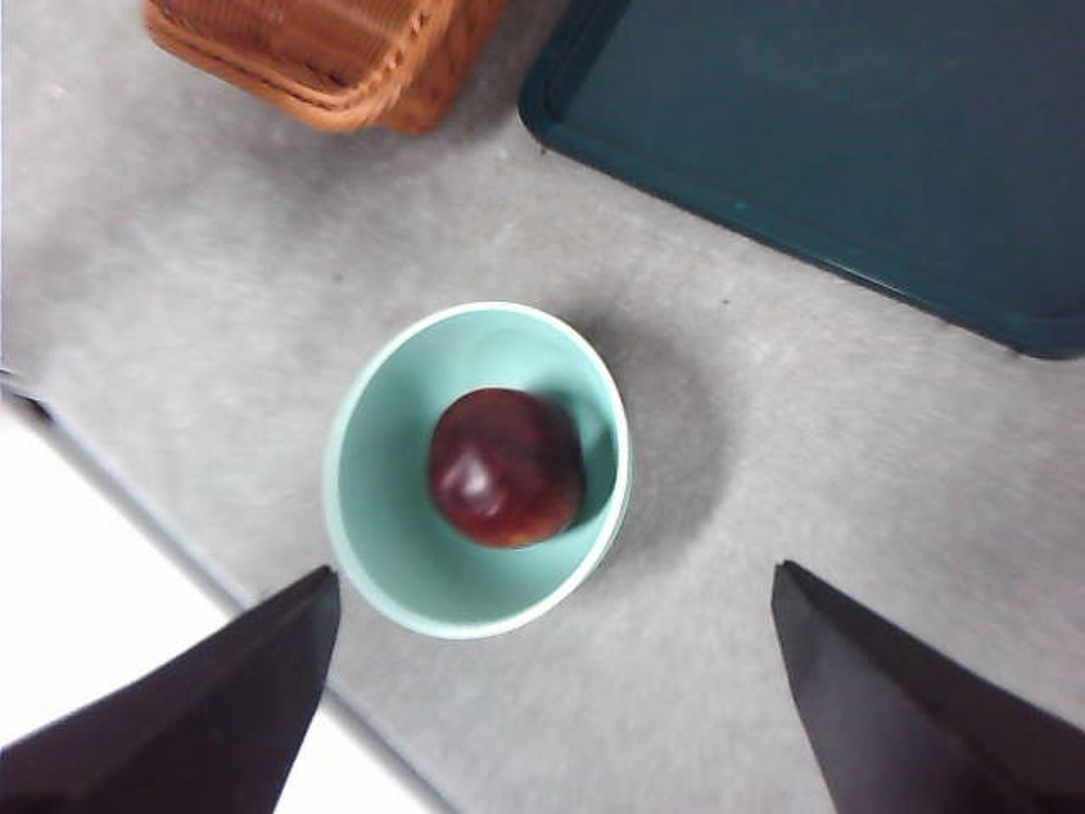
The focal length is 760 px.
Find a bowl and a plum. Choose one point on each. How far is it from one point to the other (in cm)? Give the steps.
Bowl: at (382, 511), depth ≈ 30.0 cm
Plum: at (506, 467), depth ≈ 26.6 cm
Offset across the image ≈ 5.5 cm
Depth offset = 30.0 - 26.6 = 3.4 cm
Straight-line distance = sqrt(offset across the image^2 + depth offset^2) = sqrt(5.5^2 + 3.4^2) = 6.5 cm
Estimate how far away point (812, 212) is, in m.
0.303
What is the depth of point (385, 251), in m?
0.380
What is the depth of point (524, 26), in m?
0.381
